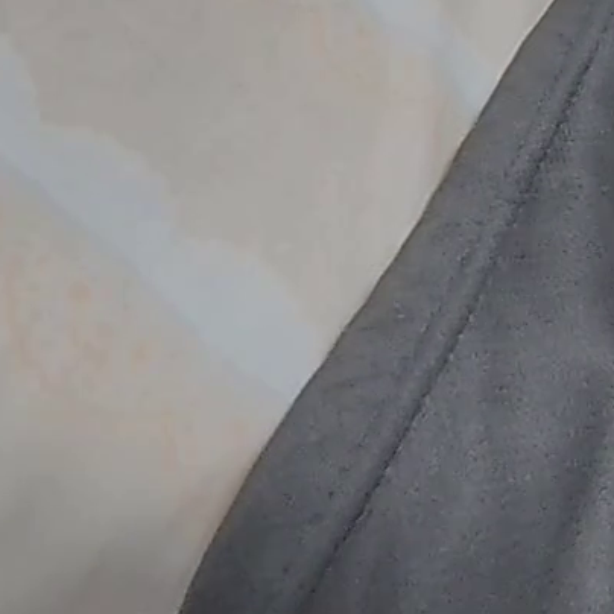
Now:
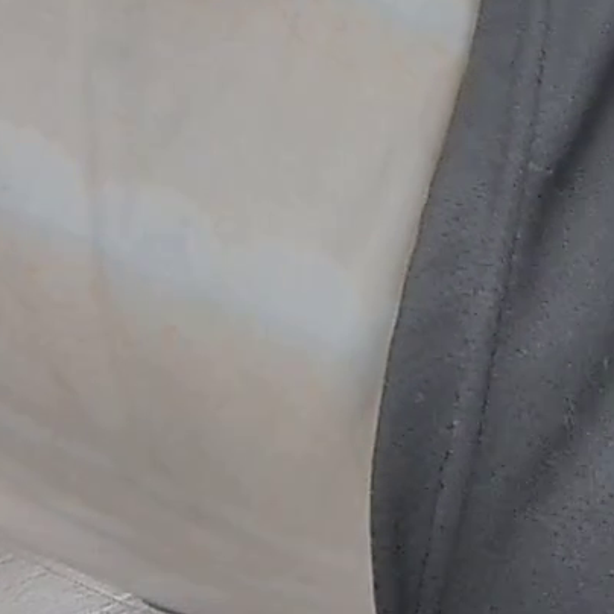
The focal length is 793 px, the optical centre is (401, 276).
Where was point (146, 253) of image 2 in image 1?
out of view
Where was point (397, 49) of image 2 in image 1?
[167, 397]
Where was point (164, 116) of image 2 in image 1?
out of view
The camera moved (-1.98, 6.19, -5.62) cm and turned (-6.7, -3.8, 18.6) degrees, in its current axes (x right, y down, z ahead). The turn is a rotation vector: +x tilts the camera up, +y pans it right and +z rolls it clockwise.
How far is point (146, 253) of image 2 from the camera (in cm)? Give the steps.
Match in image 1: out of view, so can't triangulate
Depth by eye ≈ 14.1 cm
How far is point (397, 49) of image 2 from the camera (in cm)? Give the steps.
Match in image 1: (167, 397)
Lens distortion: too large to triangulate
Depth by eye ≈ 16.8 cm
